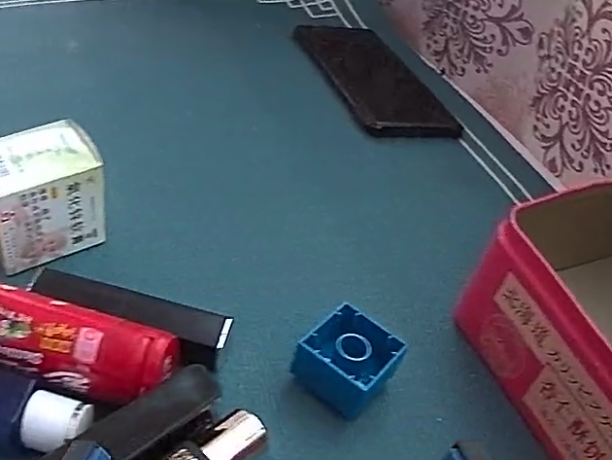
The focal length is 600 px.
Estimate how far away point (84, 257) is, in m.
0.264
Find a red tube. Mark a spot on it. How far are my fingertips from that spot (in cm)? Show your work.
Where the fingertips would meet: pixel (270, 452), depth ≈ 13.1 cm
Red tube: pixel (94, 355), depth ≈ 19.1 cm
Forward = object depth - fingertip depth = 19.1 - 13.1 = 6.0 cm
Right of the fingertips ≈ -5.8 cm
Down from the fingertips ≈ -1.5 cm
Total distance = √(forward² + right² + down²) = √(6.0² + (-5.8)² + (-1.5)²) = 8.5 cm
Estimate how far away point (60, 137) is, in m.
0.249
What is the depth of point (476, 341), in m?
0.257
